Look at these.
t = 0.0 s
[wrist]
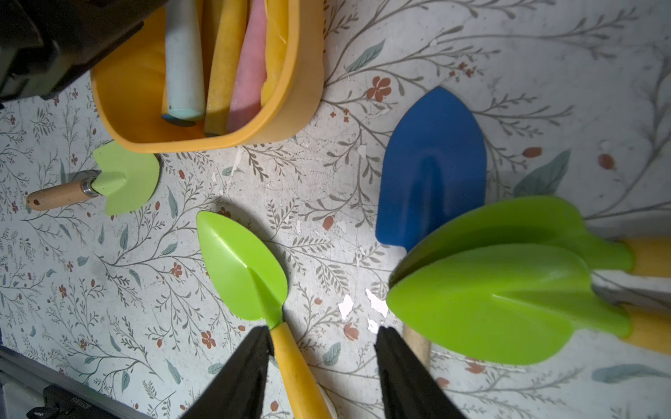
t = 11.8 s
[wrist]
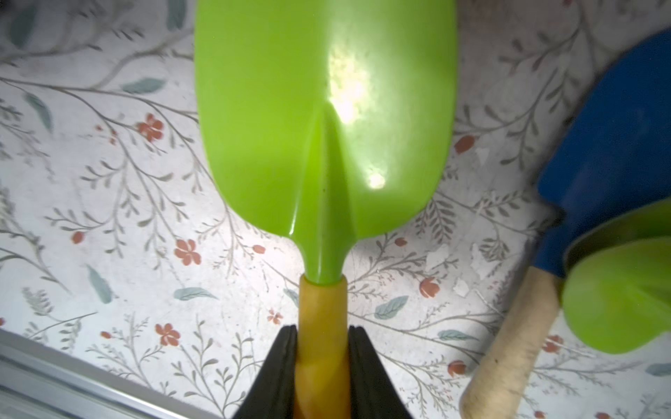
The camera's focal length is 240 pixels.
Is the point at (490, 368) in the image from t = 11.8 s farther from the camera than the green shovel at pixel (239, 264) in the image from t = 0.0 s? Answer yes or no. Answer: no
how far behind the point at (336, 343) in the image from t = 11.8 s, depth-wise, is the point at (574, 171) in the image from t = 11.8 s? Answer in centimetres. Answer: 4.7
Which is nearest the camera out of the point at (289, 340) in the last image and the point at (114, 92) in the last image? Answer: point at (289, 340) in the last image
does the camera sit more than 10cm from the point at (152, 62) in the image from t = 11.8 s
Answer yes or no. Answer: yes
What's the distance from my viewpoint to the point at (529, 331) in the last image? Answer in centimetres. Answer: 12.1
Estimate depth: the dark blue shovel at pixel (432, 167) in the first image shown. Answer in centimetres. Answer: 14.9
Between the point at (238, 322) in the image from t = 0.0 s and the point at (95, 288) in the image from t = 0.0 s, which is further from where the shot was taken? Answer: point at (95, 288) in the image from t = 0.0 s
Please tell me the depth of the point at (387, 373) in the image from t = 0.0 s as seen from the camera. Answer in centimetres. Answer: 8.6
